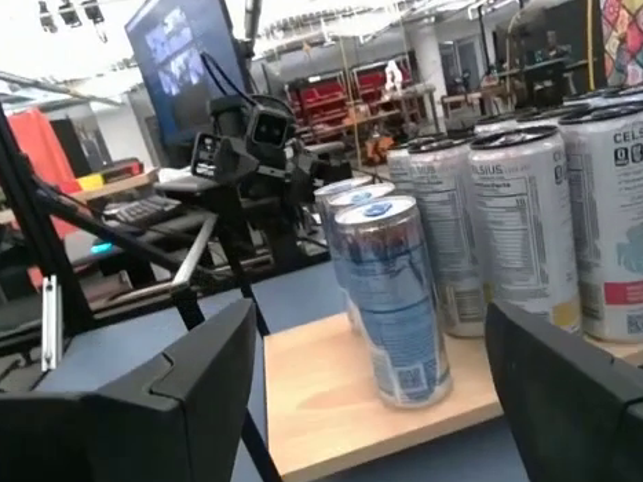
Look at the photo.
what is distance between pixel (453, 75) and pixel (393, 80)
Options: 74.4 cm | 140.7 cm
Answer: 74.4 cm
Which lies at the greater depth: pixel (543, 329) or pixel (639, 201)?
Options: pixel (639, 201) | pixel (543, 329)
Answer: pixel (639, 201)
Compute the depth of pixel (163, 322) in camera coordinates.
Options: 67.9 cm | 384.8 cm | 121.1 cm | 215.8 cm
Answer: 67.9 cm
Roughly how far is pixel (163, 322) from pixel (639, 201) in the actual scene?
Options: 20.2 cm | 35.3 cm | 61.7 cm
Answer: 61.7 cm
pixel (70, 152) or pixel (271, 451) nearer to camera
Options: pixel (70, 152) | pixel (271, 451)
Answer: pixel (271, 451)
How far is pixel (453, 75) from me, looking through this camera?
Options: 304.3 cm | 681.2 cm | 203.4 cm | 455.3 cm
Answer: 455.3 cm
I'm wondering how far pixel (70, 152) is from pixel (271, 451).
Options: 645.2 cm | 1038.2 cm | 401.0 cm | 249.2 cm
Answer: 401.0 cm
